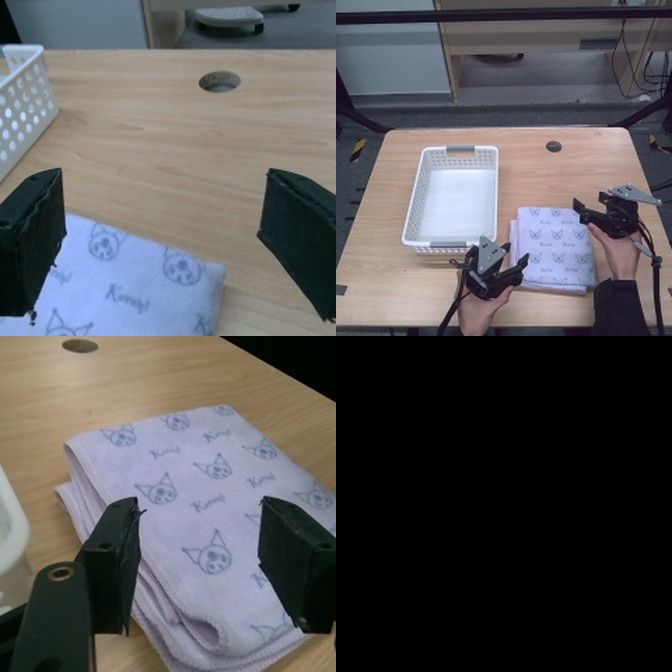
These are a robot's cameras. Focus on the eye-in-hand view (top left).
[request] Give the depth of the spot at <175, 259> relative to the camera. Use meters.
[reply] 0.179 meters
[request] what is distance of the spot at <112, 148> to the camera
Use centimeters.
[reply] 31.1 centimeters
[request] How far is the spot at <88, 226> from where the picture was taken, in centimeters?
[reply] 20.2 centimeters
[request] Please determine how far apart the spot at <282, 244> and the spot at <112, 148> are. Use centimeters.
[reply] 24.3 centimeters
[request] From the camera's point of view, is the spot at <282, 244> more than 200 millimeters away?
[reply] no
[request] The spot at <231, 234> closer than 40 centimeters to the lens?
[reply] yes
